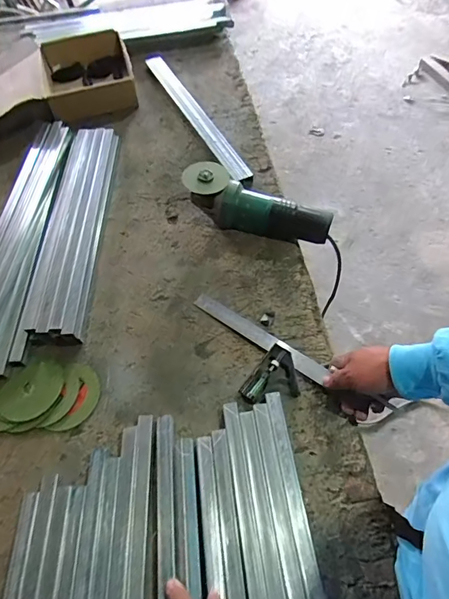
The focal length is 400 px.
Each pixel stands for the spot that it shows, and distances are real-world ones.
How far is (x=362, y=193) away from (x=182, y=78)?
102.0 centimetres

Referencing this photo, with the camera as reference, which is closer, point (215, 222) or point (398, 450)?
point (215, 222)

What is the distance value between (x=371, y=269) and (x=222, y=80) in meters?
0.885

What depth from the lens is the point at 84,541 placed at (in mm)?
482

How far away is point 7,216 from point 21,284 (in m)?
0.182

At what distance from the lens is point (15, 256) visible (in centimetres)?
71.1

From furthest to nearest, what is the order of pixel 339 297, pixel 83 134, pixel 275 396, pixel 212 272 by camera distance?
pixel 339 297 > pixel 83 134 > pixel 212 272 > pixel 275 396

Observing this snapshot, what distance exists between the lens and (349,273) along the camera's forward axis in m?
1.536

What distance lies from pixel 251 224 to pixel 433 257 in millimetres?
1128

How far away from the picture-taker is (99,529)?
48.9cm

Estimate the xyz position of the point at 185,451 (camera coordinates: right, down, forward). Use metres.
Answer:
(-0.052, 0.201, 0.534)

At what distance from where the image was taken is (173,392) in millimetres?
601

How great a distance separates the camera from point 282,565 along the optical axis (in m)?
0.462

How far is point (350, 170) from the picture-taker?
1827 mm

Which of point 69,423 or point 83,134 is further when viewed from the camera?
point 83,134

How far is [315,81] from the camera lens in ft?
7.358

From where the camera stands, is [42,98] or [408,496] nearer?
[42,98]

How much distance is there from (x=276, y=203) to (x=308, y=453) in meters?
0.408

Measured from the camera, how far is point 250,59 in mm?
2382

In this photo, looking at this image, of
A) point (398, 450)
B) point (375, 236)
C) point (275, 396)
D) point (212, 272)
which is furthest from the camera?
point (375, 236)

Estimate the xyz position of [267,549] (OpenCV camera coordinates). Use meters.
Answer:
(0.050, 0.291, 0.473)

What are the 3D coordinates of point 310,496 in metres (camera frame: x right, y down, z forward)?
(0.109, 0.251, 0.515)

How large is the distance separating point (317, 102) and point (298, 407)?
1.982 m
